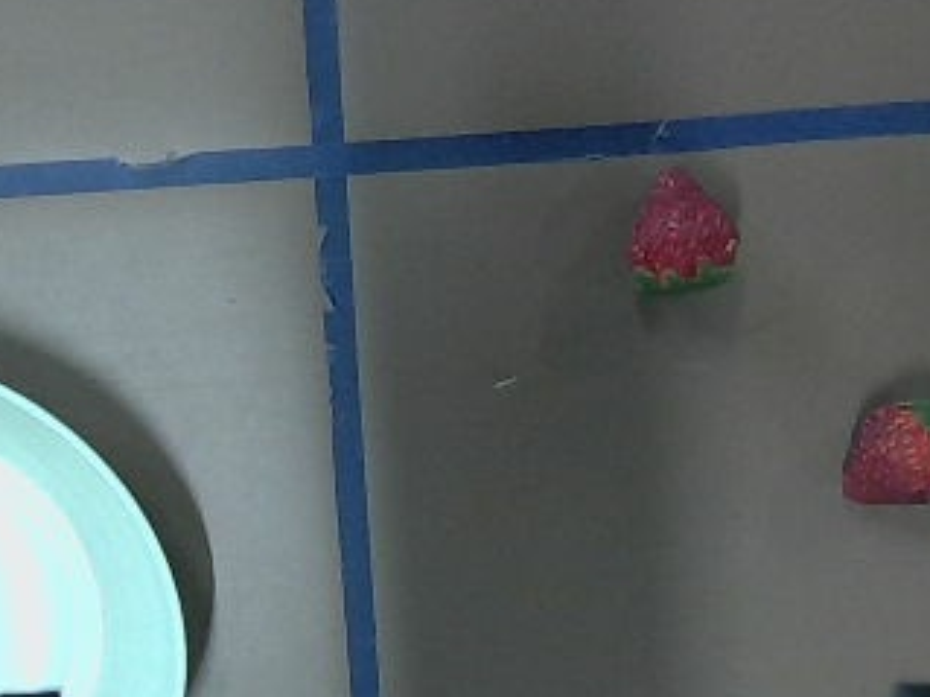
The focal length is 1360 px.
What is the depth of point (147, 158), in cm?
40.6
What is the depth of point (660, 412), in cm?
43.0
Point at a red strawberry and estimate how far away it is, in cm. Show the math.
Location: (908, 456)
Endpoints: (906, 403), (906, 503)
Size in pixels = 503 - 403 = 100 px
Actual size ~ 3.0 cm
Depth = focal length * actual size / size in pixels = 1360 * 3.0 / 100 = 40.8 cm
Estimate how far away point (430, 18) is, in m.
0.40
